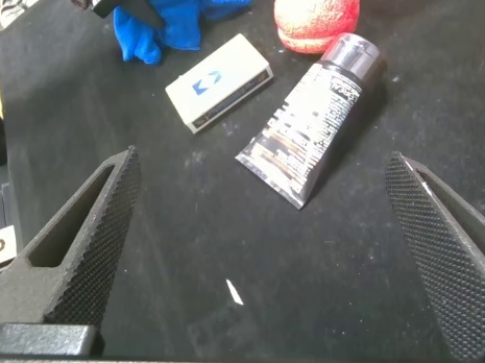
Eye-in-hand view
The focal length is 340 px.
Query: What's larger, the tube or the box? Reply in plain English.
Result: I think the tube.
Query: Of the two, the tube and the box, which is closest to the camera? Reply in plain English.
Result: Should be the tube.
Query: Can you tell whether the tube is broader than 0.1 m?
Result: nope
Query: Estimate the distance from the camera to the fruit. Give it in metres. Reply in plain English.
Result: It's about 0.27 m away.
